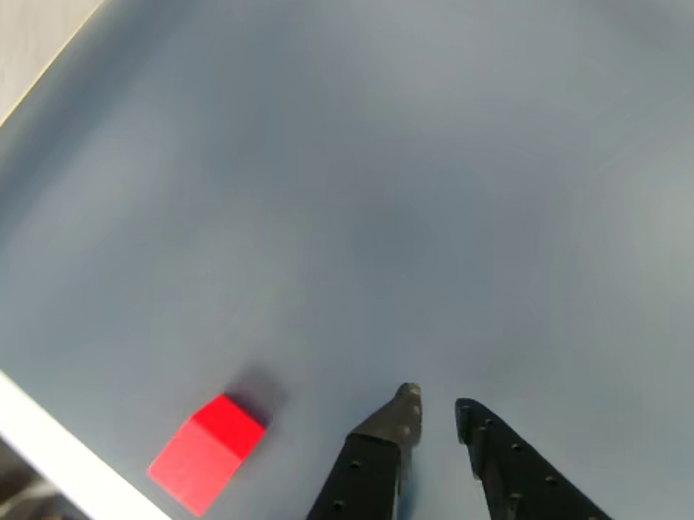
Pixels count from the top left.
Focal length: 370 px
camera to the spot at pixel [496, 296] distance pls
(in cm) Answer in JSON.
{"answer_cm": 16.1}
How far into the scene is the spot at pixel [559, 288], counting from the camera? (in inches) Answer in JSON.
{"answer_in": 6.3}
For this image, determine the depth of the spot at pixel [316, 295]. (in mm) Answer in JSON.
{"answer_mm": 167}
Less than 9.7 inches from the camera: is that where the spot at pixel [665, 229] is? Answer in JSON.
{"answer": true}
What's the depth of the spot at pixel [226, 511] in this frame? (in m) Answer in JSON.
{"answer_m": 0.173}
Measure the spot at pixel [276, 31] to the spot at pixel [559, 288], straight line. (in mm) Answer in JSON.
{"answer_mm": 166}
